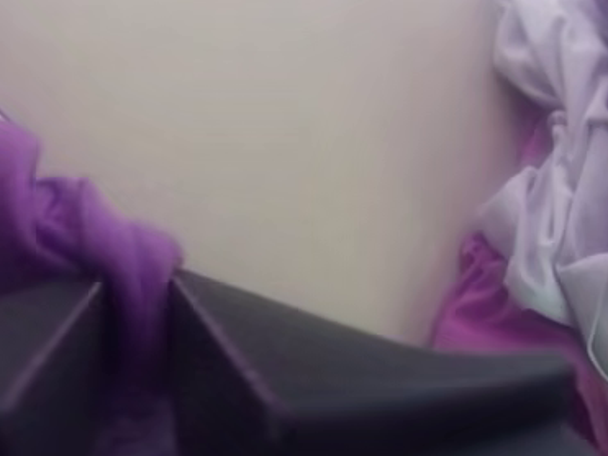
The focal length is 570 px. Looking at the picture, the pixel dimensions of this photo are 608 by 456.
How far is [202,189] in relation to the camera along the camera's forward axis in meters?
0.27

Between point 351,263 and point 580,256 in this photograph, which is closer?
point 580,256

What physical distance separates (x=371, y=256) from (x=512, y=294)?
7.5 centimetres

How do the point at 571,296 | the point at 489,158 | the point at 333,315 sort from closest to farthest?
the point at 571,296, the point at 333,315, the point at 489,158

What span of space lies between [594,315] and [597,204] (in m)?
0.05

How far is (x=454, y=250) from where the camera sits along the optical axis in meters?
0.30

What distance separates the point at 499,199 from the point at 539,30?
11.1 centimetres

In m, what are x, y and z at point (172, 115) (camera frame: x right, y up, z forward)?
(-0.067, 0.058, 0.281)

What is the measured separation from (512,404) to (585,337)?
8.77 inches

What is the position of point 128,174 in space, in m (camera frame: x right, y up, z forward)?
(-0.086, 0.026, 0.266)

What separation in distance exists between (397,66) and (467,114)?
5.2 cm

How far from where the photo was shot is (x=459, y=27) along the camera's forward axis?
1.135 ft

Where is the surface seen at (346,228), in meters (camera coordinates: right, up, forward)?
(0.022, -0.001, 0.286)

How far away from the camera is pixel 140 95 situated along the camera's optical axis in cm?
28.0

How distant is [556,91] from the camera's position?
29.1 centimetres

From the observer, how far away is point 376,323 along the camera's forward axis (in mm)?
276

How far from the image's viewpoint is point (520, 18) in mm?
324

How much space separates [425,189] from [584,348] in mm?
123

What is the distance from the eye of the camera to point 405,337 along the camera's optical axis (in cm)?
27.8

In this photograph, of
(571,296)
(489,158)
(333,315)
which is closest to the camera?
(571,296)

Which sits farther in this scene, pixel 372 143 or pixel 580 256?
pixel 372 143

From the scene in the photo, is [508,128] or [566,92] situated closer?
[566,92]

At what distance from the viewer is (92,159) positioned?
0.26m
